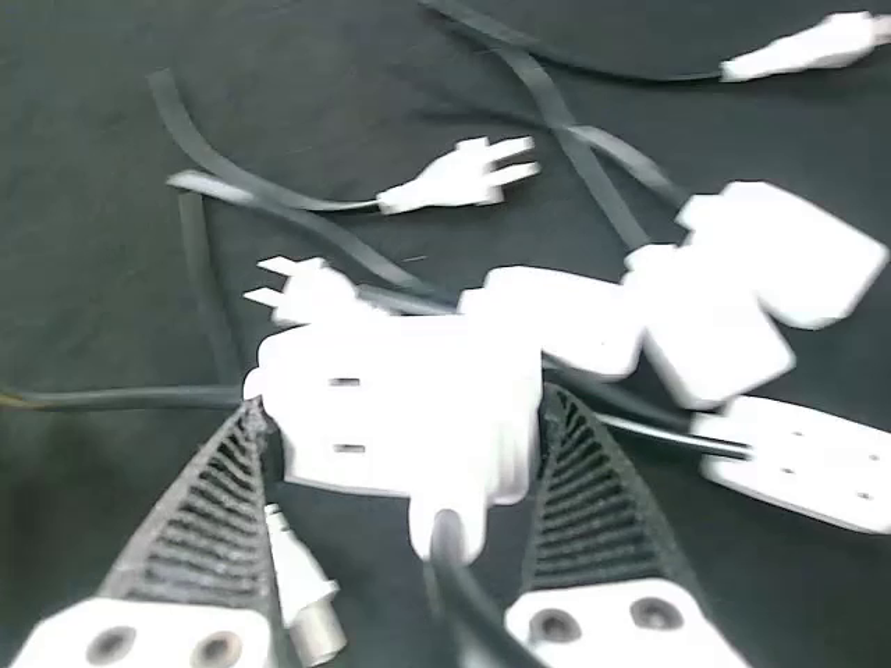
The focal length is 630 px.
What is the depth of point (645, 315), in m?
0.212
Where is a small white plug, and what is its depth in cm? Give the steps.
Pixel: (465, 177)
Edges: (455, 150), (460, 205)
Size in pixels = √((460 - 455)² + (205 - 150)²) = 55 px
Real size ≈ 2.1 cm
Depth = focal length · real size / size in pixels = 630 · 2.1 / 55 = 24.1 cm
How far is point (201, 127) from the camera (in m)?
0.277
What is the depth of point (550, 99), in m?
0.252
